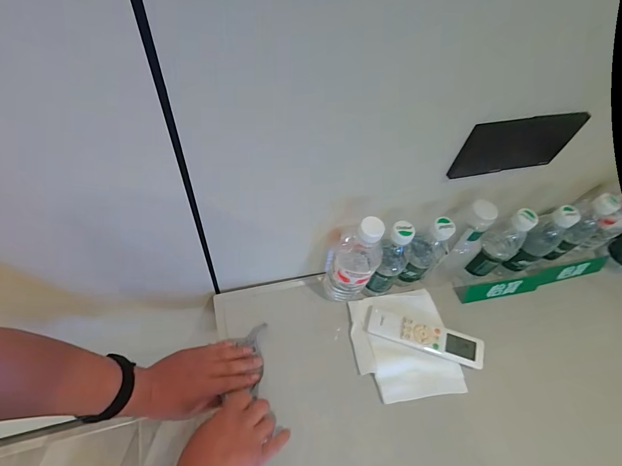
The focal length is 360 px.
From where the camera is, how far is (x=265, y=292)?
63.2 centimetres

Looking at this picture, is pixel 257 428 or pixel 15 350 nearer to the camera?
pixel 15 350

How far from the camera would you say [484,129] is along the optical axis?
1.448 feet

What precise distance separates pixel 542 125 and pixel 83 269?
59.7 centimetres

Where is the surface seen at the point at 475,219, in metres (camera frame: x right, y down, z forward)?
(0.243, -0.020, 0.527)

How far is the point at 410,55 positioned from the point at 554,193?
46.2 centimetres

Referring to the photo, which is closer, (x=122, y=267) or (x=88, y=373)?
(x=88, y=373)

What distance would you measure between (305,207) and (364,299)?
0.204 meters

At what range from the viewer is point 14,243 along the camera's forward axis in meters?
0.376

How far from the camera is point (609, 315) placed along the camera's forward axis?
61.5cm

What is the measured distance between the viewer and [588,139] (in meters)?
0.512

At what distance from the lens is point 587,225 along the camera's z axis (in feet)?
2.006

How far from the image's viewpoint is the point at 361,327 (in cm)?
60.2

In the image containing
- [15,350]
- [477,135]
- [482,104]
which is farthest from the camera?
[477,135]

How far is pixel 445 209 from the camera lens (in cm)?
57.4

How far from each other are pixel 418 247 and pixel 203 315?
1.305 feet

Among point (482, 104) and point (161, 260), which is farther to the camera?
point (161, 260)

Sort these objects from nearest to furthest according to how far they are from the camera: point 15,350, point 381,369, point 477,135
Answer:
point 15,350 → point 477,135 → point 381,369

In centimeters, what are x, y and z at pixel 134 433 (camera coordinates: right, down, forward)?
(-55.9, 63.6, 113.0)

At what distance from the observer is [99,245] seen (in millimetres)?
411

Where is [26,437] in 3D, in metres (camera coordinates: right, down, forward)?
(-0.826, 0.592, 1.032)

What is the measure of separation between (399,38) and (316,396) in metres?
0.482

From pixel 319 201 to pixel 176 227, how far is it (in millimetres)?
204
